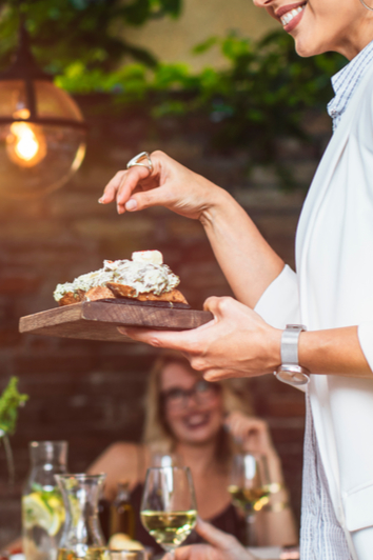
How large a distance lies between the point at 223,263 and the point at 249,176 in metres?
2.08

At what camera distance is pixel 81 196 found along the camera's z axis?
11.3 feet

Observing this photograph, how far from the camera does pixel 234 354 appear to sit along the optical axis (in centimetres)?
106

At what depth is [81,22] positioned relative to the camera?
3.90m

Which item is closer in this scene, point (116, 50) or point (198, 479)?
point (198, 479)

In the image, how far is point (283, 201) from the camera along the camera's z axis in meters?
3.43

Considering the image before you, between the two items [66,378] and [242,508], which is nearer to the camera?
[242,508]

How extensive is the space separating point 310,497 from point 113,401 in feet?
7.48

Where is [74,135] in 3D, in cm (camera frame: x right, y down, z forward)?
(-27, -35, 223)

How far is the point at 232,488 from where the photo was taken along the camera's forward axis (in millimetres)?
2075

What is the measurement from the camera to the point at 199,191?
1.37 metres

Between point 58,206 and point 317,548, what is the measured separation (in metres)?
2.46

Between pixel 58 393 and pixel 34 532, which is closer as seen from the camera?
pixel 34 532

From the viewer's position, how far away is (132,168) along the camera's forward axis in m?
1.31

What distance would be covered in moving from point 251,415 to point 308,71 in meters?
1.36

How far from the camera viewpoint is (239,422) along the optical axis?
276 centimetres

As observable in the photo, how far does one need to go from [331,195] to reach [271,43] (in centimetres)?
275

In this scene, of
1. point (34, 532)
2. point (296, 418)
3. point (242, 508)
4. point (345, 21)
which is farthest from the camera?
point (296, 418)

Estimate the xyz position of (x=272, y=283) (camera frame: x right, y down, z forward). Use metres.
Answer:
(0.12, 0.01, 1.36)

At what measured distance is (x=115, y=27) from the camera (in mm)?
3996

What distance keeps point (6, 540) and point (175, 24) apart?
7.37ft

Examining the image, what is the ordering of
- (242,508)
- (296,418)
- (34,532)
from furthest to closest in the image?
1. (296,418)
2. (242,508)
3. (34,532)

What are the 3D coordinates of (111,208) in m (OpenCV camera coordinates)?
(-0.28, -0.26, 3.41)
